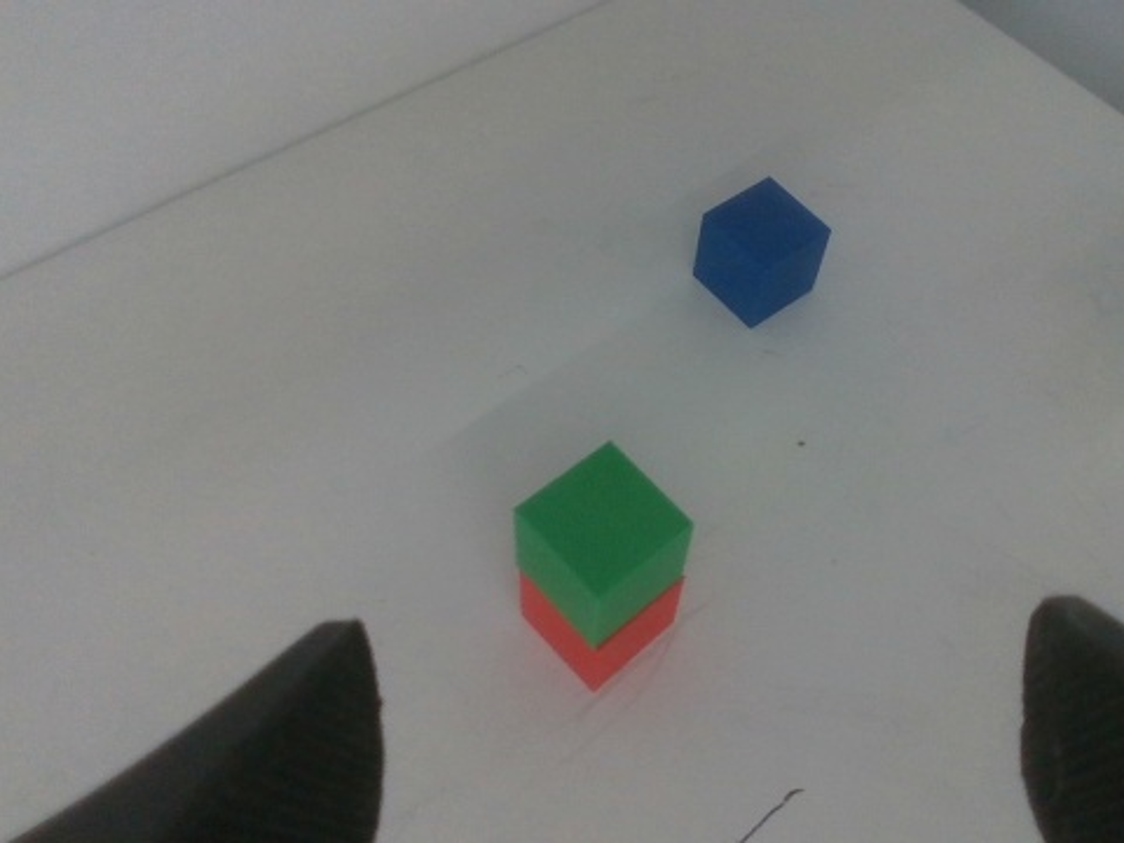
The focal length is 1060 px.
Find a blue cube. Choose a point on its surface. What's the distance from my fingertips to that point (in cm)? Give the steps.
Where the fingertips would meet: pixel (719, 681), depth: about 11.9 cm
Blue cube: pixel (759, 249), depth: about 57.1 cm
Forward = object depth - fingertip depth = 57.1 - 11.9 = 45.2 cm
Right of the fingertips: about 3.6 cm
Down from the fingertips: about -12.4 cm
Straight-line distance = sqrt(forward^2 + right^2 + down^2) = sqrt(45.2^2 + 3.6^2 + (-12.4)^2) = 47.0 cm
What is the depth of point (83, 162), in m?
0.55
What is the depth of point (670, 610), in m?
0.47
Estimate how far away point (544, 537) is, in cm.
39.8
